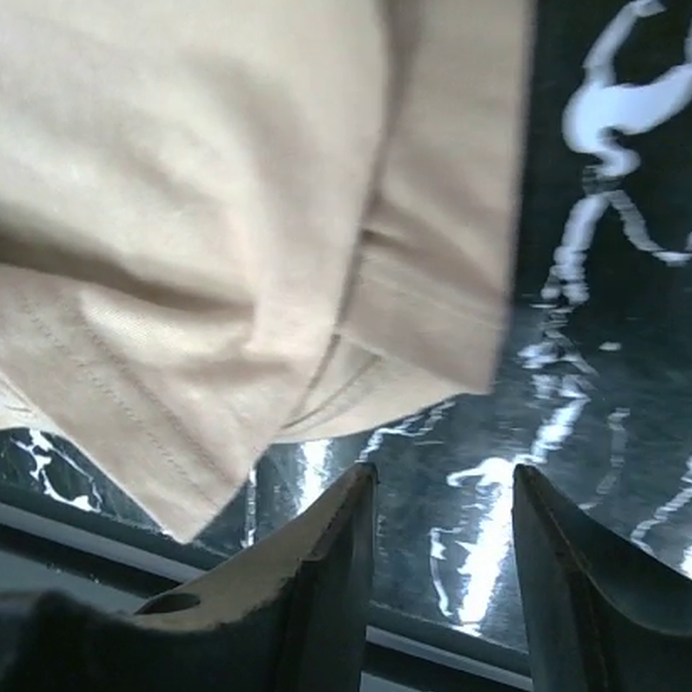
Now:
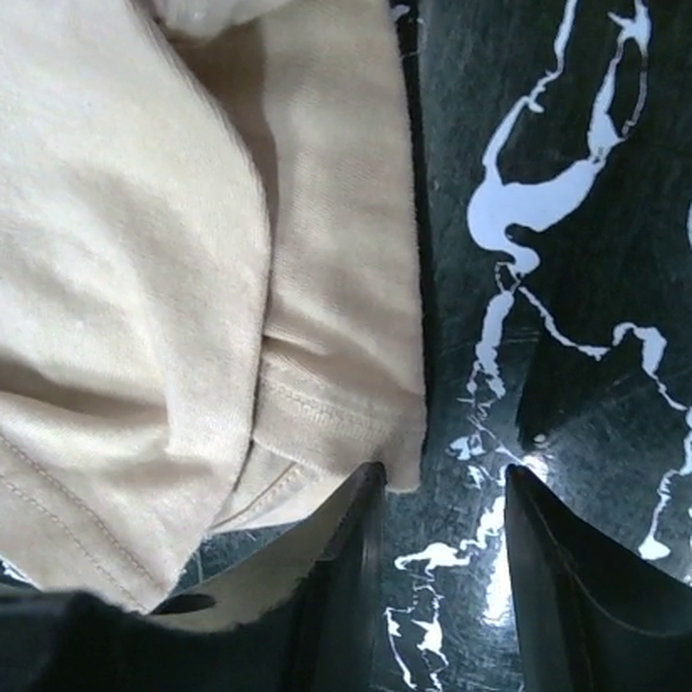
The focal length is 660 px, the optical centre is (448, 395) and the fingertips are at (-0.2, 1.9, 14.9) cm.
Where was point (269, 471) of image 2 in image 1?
[349, 368]
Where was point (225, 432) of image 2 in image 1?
[312, 324]
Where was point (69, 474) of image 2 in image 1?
[146, 369]
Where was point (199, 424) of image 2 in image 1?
[286, 316]
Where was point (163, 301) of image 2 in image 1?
[269, 188]
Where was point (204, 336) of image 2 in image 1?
[305, 224]
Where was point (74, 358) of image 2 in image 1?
[164, 251]
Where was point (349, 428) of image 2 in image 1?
[437, 322]
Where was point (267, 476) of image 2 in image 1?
[346, 373]
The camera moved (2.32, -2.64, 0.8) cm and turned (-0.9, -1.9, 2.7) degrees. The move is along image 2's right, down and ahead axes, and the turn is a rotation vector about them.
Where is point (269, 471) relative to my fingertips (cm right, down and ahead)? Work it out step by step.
In image 1: (349, 368)
Lens distortion: small
Without the rotation = (349, 368) rotated by (0.9, 1.9, -2.7) degrees = (370, 362)
Parallax in y = 362 - 471 = -109 px
Pixels from centre = 362 - 395 = -33 px
Depth = (focal length * move down - pixels from centre * move ahead) / parallax = (660 * (-2.64) - (-33) * 0.8) / (-109) = (-1742.4 - (-26.4)) / (-109) = -1716 / (-109) = 15.7 cm
Right of the camera = (x - centre x) * depth / focal length = (269 - 448) * 15.7 / 660 = -4.3 cm
Down from the camera = (y - centre y) * depth / focal length = (471 - 395) * 15.7 / 660 = 1.8 cm
From the fingertips = (right, down, depth) - fingertips = (-4.3, 1.8, 15.7) - (-0.2, 1.9, 14.9) = (-4.1, -0.1, 0.8) cm
Would closing now pinch that exact spot? maybe
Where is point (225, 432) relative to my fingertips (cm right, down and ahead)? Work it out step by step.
In image 1: (312, 324)
Lens distortion: small
Without the rotation = (312, 324) rotated by (0.9, 1.9, -2.7) degrees = (331, 320)
Parallax in y = 320 - 432 = -112 px
Pixels from centre = 320 - 395 = -75 px
Depth = (focal length * move down - pixels from centre * move ahead) / parallax = (660 * (-2.64) - (-75) * 0.8) / (-112) = (-1742.4 - (-60)) / (-112) = -1682.4 / (-112) = 15.0 cm
Right of the camera = (x - centre x) * depth / focal length = (225 - 448) * 15.0 / 660 = -5.1 cm
Down from the camera = (y - centre y) * depth / focal length = (432 - 395) * 15.0 / 660 = 0.8 cm
From the fingertips = (right, down, depth) - fingertips = (-5.1, 0.8, 15.0) - (-0.2, 1.9, 14.9) = (-4.9, -1.1, 0.1) cm
Would closing now pinch that exact spot? maybe
